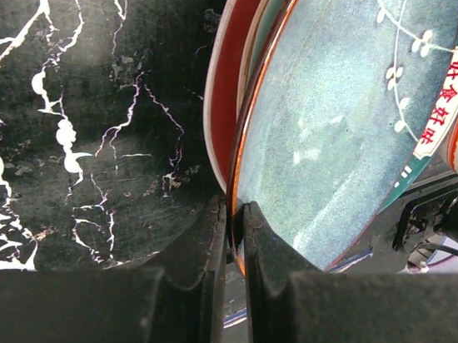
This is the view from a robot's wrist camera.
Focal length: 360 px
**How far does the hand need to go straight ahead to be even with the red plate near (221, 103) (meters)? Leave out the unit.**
0.044

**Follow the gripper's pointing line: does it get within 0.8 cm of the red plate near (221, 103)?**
No.

